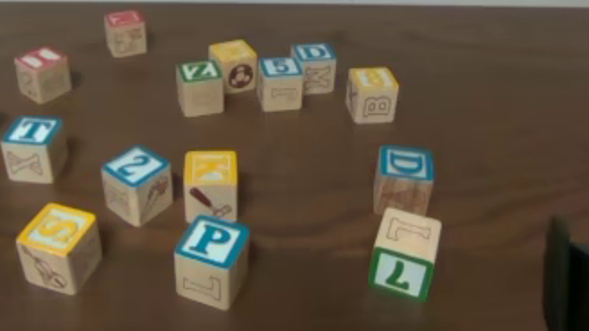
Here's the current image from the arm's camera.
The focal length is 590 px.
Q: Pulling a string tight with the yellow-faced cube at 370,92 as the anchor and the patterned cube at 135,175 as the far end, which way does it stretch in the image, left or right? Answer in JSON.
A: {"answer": "left"}
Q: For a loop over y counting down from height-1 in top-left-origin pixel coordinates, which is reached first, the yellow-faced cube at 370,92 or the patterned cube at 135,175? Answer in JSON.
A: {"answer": "the patterned cube"}
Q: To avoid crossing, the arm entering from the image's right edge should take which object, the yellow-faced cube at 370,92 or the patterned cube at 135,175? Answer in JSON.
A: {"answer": "the yellow-faced cube"}
